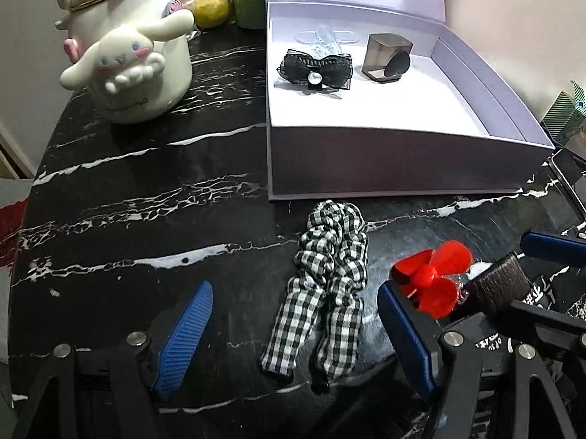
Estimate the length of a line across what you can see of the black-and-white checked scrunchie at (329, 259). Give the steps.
Real span ≈ 3.5 cm
Opposite edges: (289, 280), (363, 305)
Apparent span = √((363 − 289)² + (305 − 280)²) = 78 px
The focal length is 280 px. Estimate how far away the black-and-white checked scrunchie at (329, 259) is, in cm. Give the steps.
Distance from the camera = focal length × real span ÷ apparent span = 280 × 3.5 ÷ 78 = 12.6 cm
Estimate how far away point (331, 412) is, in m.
0.109
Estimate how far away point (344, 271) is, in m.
0.123
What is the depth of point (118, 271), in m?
0.141
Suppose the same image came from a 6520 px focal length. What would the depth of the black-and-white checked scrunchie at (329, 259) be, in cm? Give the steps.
Distance from the camera = focal length × real span ÷ apparent span = 6520 × 3.5 ÷ 78 = 292.6 cm
